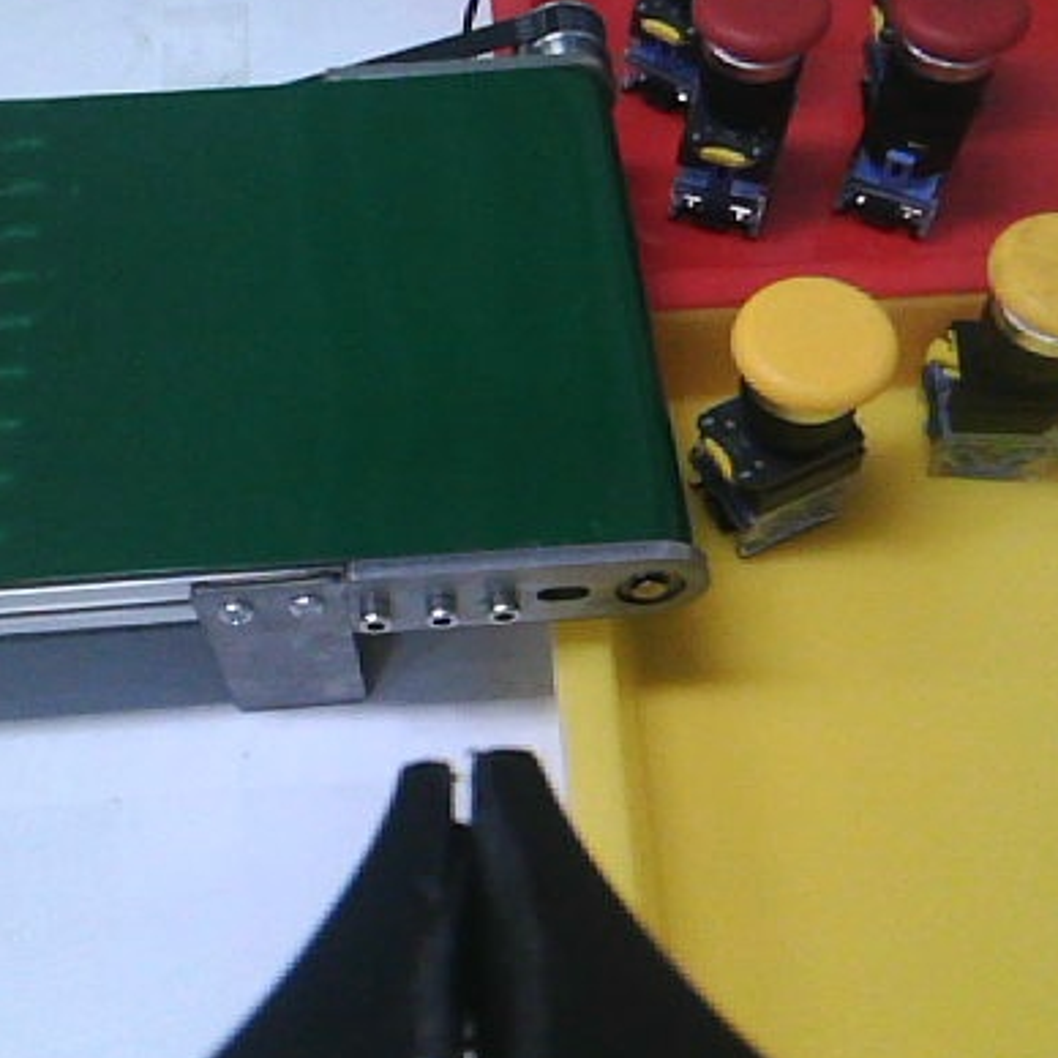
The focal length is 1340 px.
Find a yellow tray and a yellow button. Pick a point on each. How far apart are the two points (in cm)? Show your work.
Yellow tray: at (972, 786), depth: about 33.4 cm
Yellow button: at (813, 342), depth: about 31.0 cm
Offset across the image: about 11.6 cm
Depth offset = 33.4 - 31.0 = 2.4 cm
Total distance = sqrt(offset across the image^2 + depth offset^2) = sqrt(11.6^2 + 2.4^2) = 11.8 cm
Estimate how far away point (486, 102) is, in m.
0.36
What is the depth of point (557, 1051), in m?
0.07
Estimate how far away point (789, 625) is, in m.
0.36
